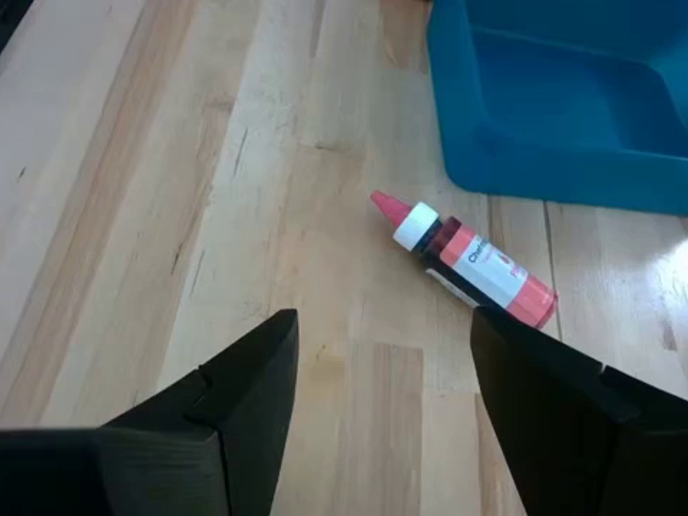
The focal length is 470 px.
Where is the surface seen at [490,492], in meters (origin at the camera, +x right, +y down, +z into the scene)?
(0.074, 0.117, 0.232)

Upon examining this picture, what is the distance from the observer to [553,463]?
0.237 feet

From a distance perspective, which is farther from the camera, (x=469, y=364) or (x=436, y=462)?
(x=469, y=364)

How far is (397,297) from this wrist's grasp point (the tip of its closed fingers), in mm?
160

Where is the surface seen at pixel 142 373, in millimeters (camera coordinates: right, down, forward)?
(-95, 54, 222)

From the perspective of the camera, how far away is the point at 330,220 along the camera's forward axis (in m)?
0.280

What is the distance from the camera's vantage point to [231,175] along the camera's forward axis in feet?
0.915

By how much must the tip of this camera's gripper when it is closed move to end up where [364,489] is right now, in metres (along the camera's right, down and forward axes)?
(-0.003, 0.091, 0.111)

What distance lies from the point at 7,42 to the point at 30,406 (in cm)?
22.2

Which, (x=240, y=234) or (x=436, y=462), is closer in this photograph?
(x=436, y=462)

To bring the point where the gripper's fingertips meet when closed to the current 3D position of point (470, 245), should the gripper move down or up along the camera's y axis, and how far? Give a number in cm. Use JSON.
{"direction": "up", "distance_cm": 2.5}

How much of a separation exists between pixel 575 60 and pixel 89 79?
385 mm

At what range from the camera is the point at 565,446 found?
69 millimetres

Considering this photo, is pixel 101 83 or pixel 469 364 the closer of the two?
pixel 469 364

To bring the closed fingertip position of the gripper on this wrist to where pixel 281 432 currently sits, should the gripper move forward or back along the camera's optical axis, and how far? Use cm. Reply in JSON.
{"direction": "back", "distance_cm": 2.0}

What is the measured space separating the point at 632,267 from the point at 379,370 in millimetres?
201

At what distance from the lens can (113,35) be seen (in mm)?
305

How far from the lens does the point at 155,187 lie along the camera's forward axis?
0.869 ft

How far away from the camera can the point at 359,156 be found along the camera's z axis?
30.6cm

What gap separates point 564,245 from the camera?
312 millimetres

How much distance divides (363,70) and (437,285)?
17.2 centimetres

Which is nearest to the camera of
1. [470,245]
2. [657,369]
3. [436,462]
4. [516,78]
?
[436,462]

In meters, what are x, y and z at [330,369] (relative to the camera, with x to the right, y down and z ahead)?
(-0.007, 0.057, 0.242)

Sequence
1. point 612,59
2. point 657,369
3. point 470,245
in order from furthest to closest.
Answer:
point 612,59, point 657,369, point 470,245

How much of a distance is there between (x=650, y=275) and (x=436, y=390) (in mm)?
185

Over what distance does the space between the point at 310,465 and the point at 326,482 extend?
0.011 meters

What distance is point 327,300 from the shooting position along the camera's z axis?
258 mm
